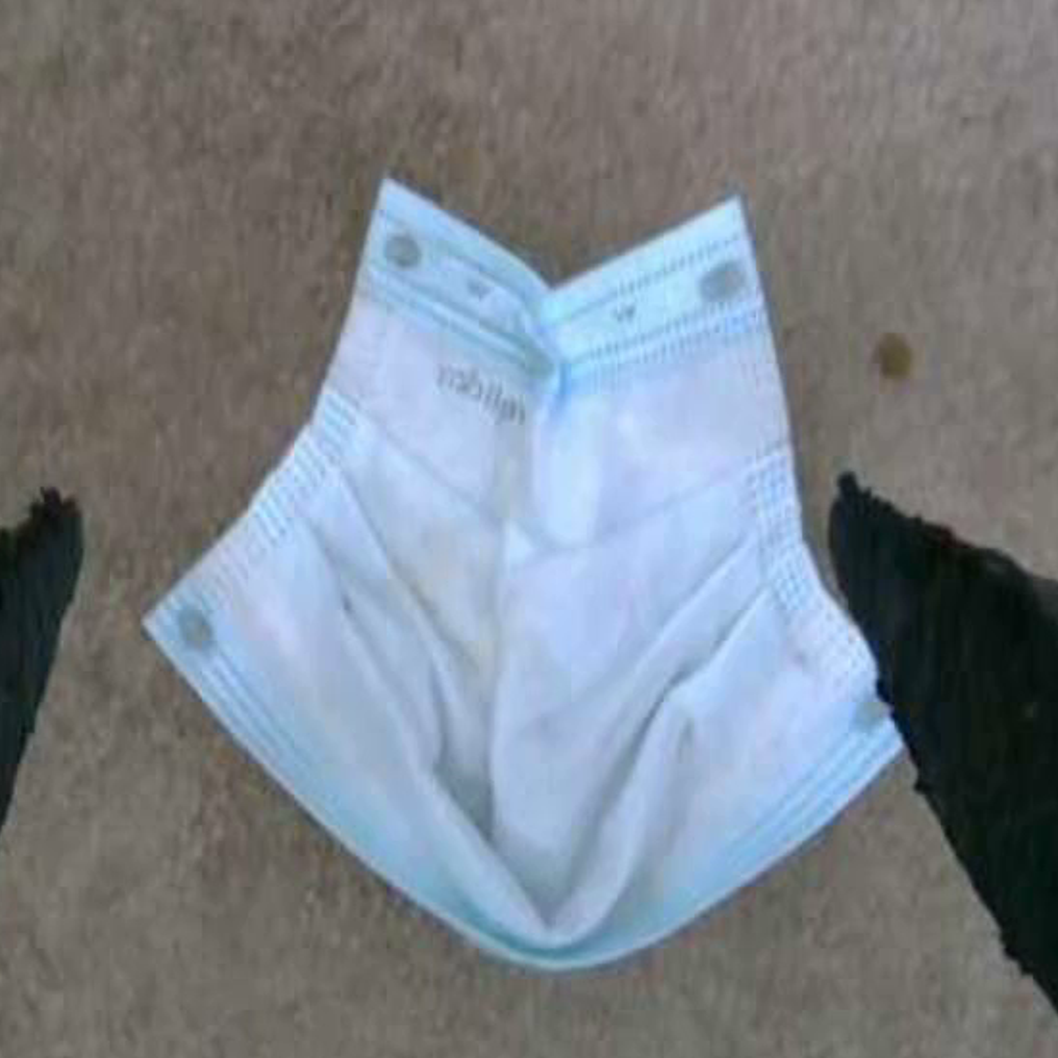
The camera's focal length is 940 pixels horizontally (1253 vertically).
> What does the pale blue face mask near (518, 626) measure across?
4.8 in
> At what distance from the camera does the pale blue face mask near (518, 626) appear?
7.1 in
